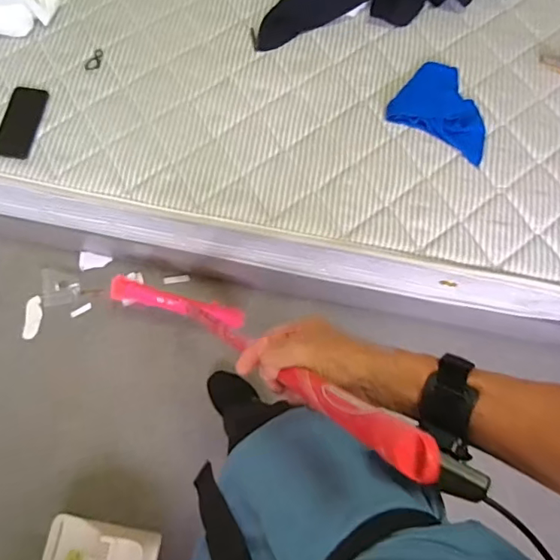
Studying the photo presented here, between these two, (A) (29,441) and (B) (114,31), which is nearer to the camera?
(B) (114,31)

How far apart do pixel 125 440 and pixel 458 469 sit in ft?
3.722

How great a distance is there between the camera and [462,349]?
136.5 centimetres

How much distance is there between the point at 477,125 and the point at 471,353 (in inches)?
23.11

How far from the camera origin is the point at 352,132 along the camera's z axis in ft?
3.440

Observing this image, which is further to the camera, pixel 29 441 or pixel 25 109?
pixel 29 441

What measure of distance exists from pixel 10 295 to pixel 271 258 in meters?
0.738

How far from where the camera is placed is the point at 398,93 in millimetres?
1070

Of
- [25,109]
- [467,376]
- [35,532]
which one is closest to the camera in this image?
[467,376]

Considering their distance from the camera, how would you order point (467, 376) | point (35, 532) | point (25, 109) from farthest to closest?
point (35, 532) → point (25, 109) → point (467, 376)

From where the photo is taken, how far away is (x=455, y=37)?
111.4 centimetres

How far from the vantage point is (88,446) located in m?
1.364

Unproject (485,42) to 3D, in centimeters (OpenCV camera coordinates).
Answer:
(45.9, -54.1, 111.3)

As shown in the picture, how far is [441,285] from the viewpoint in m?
1.084

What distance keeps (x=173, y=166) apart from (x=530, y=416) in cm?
81.0

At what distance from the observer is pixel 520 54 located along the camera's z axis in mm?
1105

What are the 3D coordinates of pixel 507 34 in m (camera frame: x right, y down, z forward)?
(0.509, -0.560, 1.118)

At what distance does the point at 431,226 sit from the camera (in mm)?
1015

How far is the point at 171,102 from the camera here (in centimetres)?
103.0

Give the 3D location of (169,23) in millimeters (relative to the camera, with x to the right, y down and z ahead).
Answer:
(-252, -583, 1058)

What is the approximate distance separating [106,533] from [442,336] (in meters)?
0.901

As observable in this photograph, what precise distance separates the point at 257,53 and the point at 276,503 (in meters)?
0.932

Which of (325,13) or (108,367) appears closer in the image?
(325,13)
